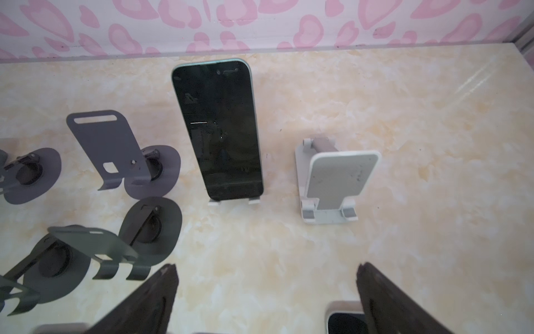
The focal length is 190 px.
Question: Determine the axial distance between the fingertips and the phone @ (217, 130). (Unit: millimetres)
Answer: The phone @ (217, 130) is 122 mm ahead.

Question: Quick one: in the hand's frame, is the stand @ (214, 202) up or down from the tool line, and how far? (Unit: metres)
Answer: Shift 0.05 m down.

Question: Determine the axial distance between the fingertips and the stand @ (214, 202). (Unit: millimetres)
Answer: The stand @ (214, 202) is 131 mm ahead.

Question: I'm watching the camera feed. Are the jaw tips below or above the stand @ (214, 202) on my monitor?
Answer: The jaw tips appear below the stand @ (214, 202) in the 2D image.

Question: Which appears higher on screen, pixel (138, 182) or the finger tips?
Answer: Pixel (138, 182) is higher in the image.

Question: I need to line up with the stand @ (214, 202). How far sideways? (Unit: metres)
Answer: 0.07 m to the left, roughly.

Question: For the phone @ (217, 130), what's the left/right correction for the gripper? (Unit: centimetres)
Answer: 5 cm to the left, approximately.

